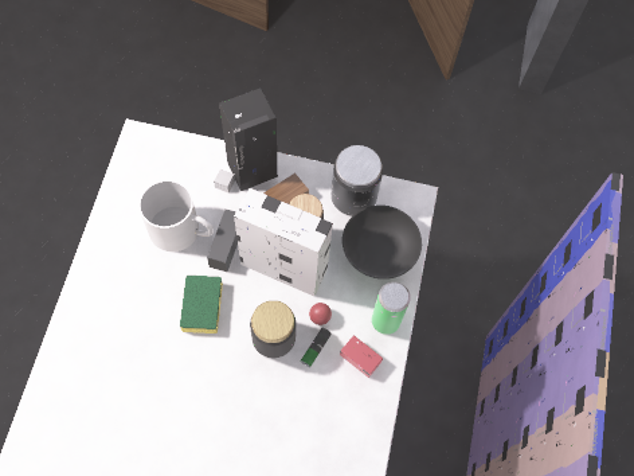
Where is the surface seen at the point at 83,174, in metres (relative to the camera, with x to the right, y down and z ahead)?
(-0.689, -0.189, 2.489)

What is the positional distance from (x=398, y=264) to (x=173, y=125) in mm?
1275

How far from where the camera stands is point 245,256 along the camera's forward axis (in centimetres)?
145.1

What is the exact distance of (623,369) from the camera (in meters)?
2.301

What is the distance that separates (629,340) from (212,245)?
56.04 inches

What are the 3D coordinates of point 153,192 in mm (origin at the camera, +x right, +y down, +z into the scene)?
(-286, -79, 1465)

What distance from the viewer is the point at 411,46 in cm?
271.8

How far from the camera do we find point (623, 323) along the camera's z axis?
2356mm

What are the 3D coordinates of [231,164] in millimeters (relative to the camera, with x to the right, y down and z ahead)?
(-157, -135, 1536)

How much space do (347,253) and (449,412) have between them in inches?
36.68

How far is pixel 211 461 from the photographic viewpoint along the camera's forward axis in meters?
1.364

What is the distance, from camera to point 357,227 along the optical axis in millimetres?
1522

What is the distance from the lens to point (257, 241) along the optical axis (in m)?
1.363

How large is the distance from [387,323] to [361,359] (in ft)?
0.255

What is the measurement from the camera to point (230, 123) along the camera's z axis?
137.2 centimetres

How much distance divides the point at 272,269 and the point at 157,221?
240 millimetres

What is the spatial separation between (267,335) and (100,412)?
31.1 cm

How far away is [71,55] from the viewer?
2.653 metres
